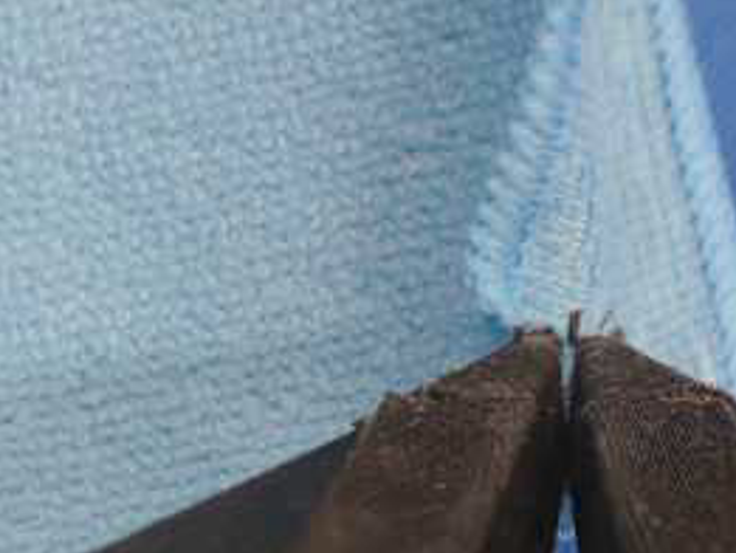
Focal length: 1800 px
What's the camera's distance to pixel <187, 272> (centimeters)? 18.6cm
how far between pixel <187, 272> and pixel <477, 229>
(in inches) 1.2in
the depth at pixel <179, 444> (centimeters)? 14.2cm
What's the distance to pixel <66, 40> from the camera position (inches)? 7.5in
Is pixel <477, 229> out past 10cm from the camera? yep
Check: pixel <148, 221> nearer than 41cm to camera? yep
